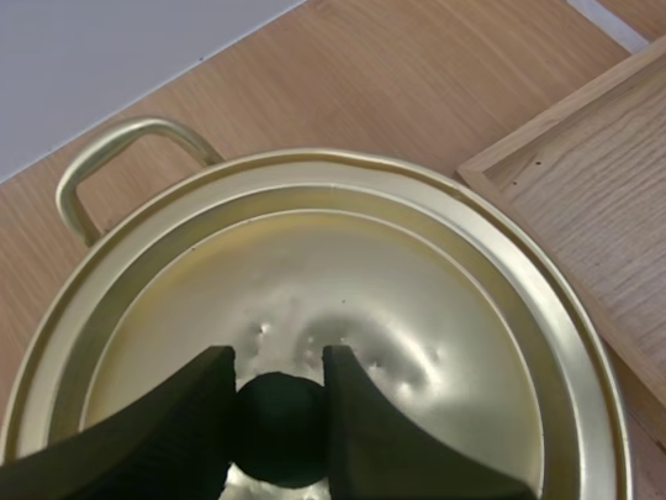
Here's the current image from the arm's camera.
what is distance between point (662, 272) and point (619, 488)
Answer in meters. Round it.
0.12 m.

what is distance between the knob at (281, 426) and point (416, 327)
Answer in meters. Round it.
0.05 m.

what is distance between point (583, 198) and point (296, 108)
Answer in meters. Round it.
0.15 m.

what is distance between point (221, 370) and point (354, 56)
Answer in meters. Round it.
0.21 m.

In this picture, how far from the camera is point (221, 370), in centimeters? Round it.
11 cm.

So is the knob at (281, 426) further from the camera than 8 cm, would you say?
Yep.

